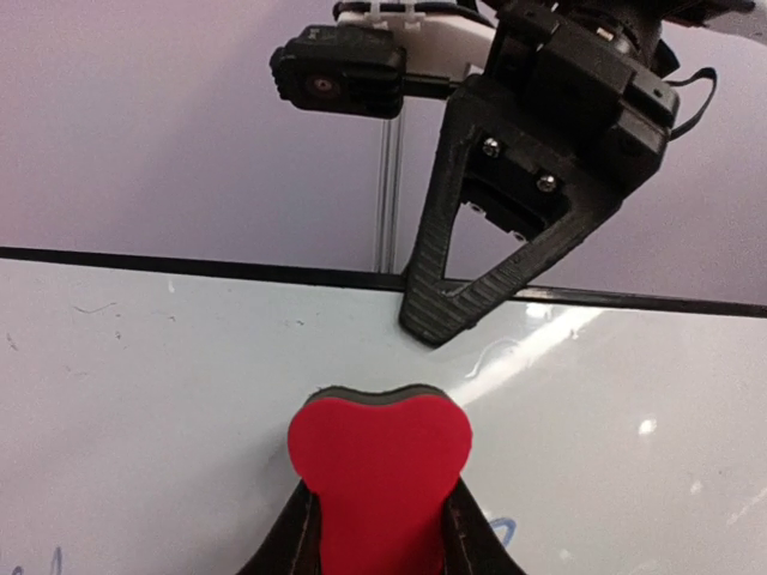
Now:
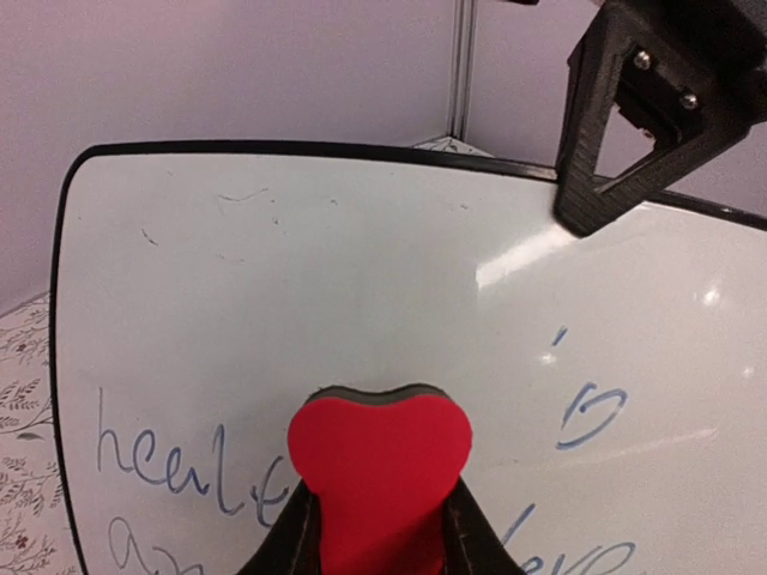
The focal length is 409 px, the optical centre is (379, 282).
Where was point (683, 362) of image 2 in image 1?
[599, 467]
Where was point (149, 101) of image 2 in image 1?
[79, 225]
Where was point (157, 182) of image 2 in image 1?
[37, 280]
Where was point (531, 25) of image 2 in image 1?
hidden
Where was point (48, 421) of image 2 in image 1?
out of view
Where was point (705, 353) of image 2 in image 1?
[626, 453]
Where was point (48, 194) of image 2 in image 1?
out of view
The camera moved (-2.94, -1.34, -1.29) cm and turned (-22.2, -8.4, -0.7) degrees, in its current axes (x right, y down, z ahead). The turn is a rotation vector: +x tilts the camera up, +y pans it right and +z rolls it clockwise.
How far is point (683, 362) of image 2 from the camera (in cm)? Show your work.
In image 1: (599, 467)
Lens distortion: too large to triangulate
Estimated depth ≈ 11.9 cm
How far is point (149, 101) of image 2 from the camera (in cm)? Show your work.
In image 1: (79, 225)
Lens distortion: too large to triangulate
Estimated depth ≈ 43.6 cm
